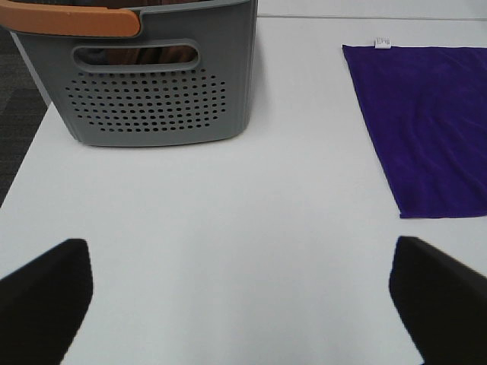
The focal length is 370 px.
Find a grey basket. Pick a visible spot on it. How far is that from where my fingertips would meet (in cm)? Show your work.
Where the fingertips would meet: at (241, 264), depth ≈ 12.1 cm
Grey basket: at (160, 99), depth ≈ 41.1 cm
Forward = object depth − fingertip depth = 41.1 − 12.1 = 29.0 cm
Right of the fingertips ≈ -8.9 cm
Down from the fingertips ≈ -10.4 cm
Distance = √(forward² + right² + down²) = √(29.0² + (-8.9)² + (-10.4)²) = 32.1 cm
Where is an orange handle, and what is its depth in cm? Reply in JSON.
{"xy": [69, 18], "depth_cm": 32.4}
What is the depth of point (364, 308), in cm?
35.6
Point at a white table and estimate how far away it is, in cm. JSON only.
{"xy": [229, 214], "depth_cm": 41.9}
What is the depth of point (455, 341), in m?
0.09
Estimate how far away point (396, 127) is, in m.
0.51
